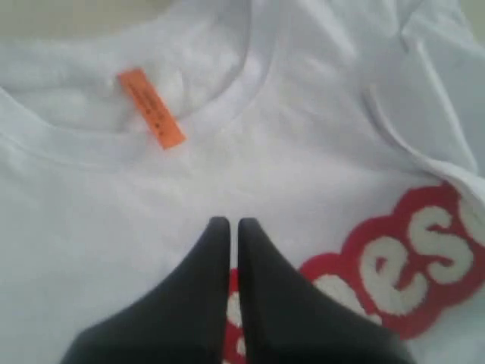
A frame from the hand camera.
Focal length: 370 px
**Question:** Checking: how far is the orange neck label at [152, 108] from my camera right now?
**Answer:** From the viewpoint of this photo, the orange neck label at [152, 108] is 20 centimetres away.

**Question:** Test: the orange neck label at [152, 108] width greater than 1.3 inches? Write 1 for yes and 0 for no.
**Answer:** 0

